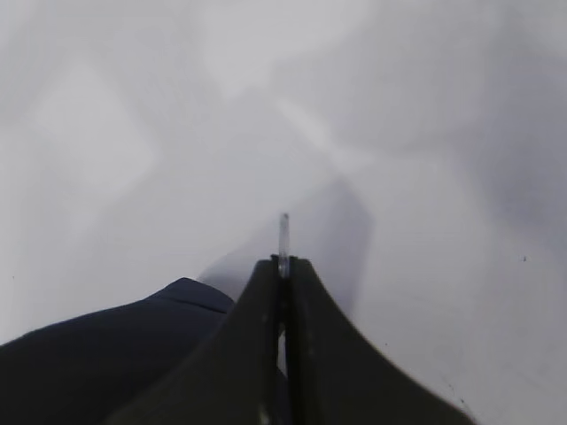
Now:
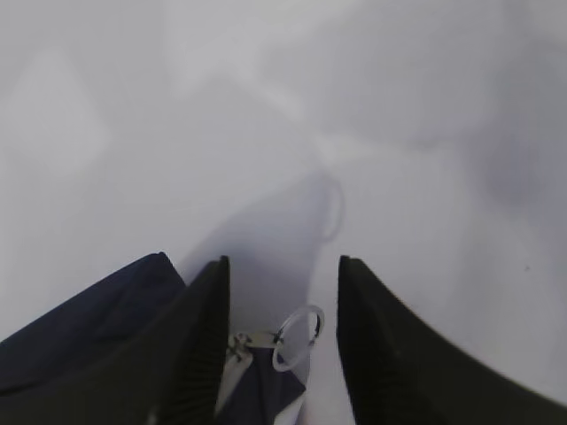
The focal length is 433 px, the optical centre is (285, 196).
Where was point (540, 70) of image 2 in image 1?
[529, 71]
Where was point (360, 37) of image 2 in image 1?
[356, 45]
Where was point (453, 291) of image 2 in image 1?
[449, 285]
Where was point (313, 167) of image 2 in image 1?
[312, 169]
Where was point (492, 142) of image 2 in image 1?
[484, 140]
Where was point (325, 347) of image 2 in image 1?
hidden
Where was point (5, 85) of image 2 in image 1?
[19, 98]
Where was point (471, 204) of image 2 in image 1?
[465, 201]
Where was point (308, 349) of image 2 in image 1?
hidden
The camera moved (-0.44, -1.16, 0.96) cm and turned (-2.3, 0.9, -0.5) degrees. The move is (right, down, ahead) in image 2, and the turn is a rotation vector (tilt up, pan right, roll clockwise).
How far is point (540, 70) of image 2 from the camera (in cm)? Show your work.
Same point in image 1: (529, 71)
Lens distortion: small
Without the rotation = (529, 71) rotated by (2.3, -0.9, 0.5) degrees = (524, 55)
Parallax in x = 524 - 540 = -16 px
Pixels from centre = 524 - 285 = 239 px
Depth = (focal length * move right - pixels from centre * move ahead) / parallax = (433 * (-0.44) - 239 * 0.96) / (-16) = (-190.52 - 229.44) / (-16) = -419.96 / (-16) = 26.2 cm
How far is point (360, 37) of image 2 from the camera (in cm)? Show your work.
Same point in image 1: (356, 45)
Lens distortion: small
Without the rotation = (356, 45) rotated by (2.3, -0.9, 0.5) degrees = (351, 26)
Parallax in y = 26 - 37 = -11 px
Pixels from centre = 26 - 196 = -170 px
Depth = (focal length * move down - pixels from centre * move ahead) / parallax = (433 * (-1.16) - (-170) * 0.96) / (-11) = (-502.28 - (-163.2)) / (-11) = -339.08 / (-11) = 30.8 cm
